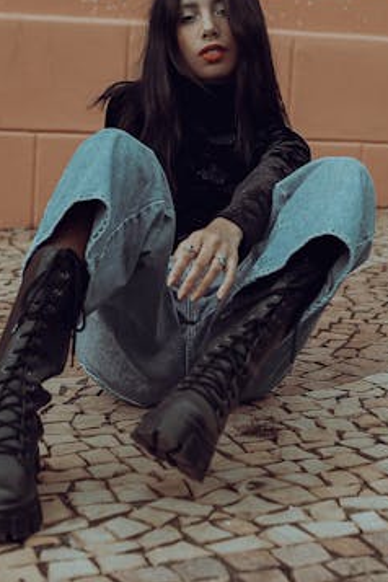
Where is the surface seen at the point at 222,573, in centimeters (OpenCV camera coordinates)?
(5, 50, 238)

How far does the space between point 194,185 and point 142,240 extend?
411mm

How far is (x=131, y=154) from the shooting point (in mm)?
2745

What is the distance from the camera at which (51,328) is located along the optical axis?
2568mm

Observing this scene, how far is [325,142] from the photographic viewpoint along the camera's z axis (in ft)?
21.0

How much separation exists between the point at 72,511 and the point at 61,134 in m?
3.56

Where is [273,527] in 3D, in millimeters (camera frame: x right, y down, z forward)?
(153, 459, 2606)

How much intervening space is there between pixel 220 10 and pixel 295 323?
792 mm

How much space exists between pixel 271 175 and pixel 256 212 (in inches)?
6.7

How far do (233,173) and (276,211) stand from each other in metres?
0.28

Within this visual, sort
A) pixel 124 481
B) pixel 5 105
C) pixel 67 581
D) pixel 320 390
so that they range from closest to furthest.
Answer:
pixel 67 581 < pixel 124 481 < pixel 320 390 < pixel 5 105

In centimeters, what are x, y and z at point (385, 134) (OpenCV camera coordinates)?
(93, -76, 651)

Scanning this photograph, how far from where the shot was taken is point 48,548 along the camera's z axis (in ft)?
8.04

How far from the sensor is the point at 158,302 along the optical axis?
3.02m

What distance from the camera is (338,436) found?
126 inches

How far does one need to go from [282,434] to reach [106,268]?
75cm

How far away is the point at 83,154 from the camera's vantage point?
2711 millimetres

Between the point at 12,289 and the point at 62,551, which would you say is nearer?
the point at 62,551

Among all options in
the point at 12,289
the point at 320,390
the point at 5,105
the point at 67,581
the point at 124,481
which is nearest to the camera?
the point at 67,581

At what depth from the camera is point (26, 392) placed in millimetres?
2533

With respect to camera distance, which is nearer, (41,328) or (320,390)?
(41,328)

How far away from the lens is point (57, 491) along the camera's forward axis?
9.00 ft
